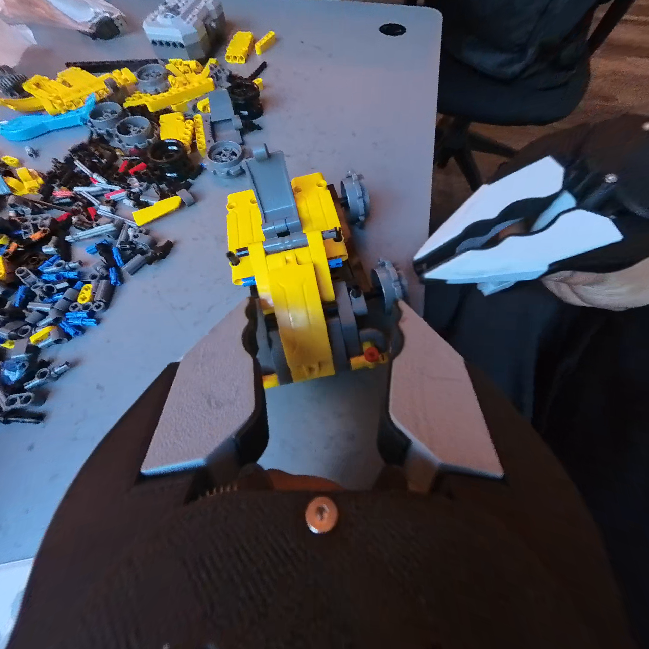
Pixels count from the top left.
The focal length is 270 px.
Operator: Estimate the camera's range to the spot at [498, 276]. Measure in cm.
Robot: About 15.5 cm
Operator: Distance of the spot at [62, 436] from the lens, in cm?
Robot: About 15.5 cm
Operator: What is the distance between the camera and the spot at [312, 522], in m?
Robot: About 0.051 m
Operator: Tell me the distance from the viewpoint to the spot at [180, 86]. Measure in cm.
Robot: About 27.8 cm
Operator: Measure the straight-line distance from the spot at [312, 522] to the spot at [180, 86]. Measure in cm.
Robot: About 38.8 cm
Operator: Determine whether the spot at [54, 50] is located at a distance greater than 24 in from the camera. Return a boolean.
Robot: False
